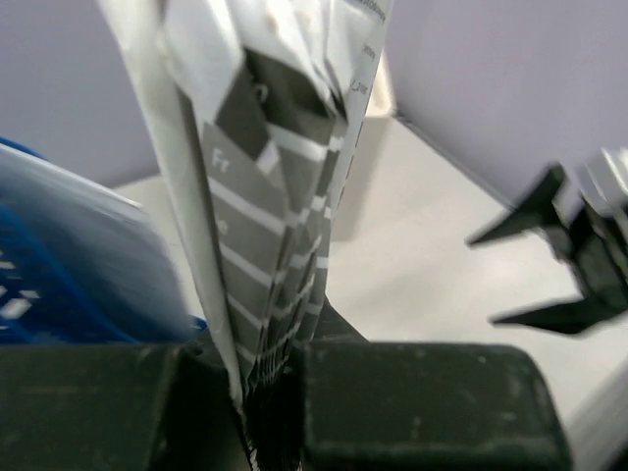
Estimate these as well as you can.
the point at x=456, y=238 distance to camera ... 27.5in
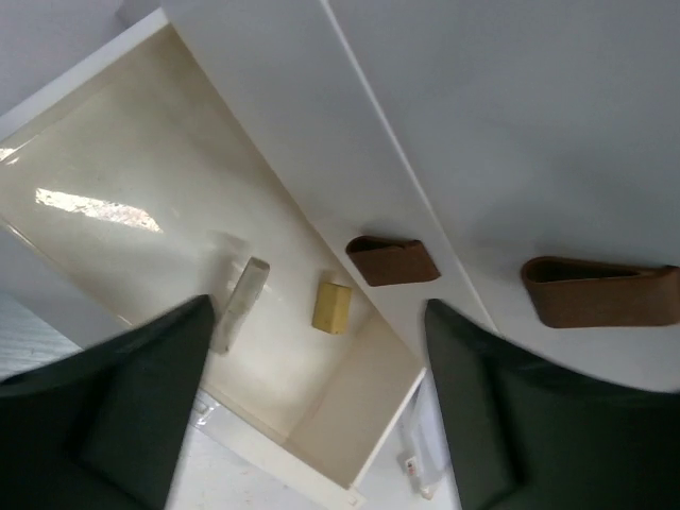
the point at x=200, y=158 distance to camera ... 9.4in
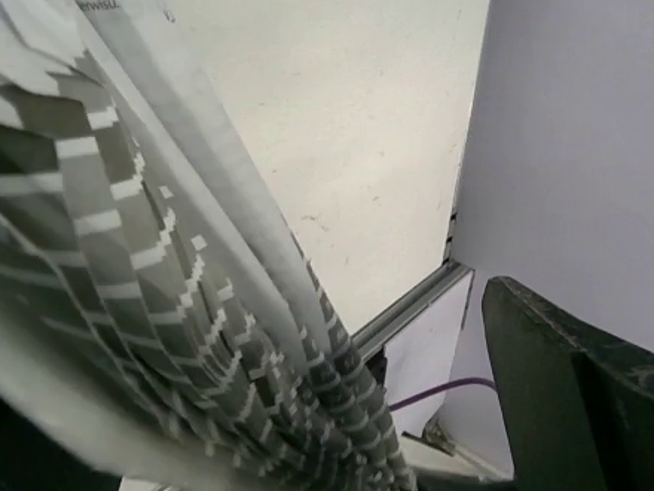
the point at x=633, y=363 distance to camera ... 3.4in
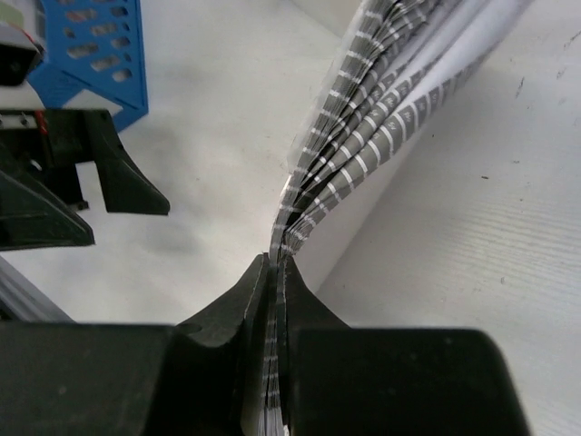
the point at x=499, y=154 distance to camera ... 9.9in
